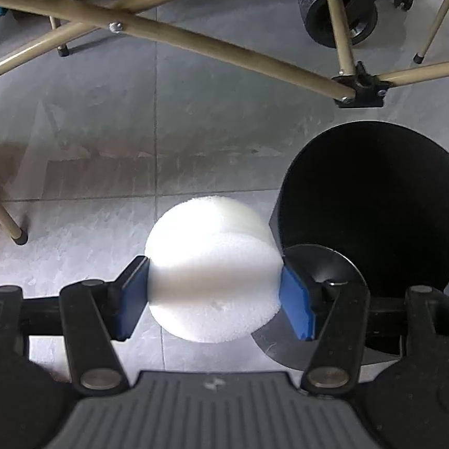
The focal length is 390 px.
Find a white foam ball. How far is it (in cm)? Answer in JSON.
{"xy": [214, 255], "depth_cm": 13.4}
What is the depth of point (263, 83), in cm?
74.7
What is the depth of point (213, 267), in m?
0.134
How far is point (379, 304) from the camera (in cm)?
9.7
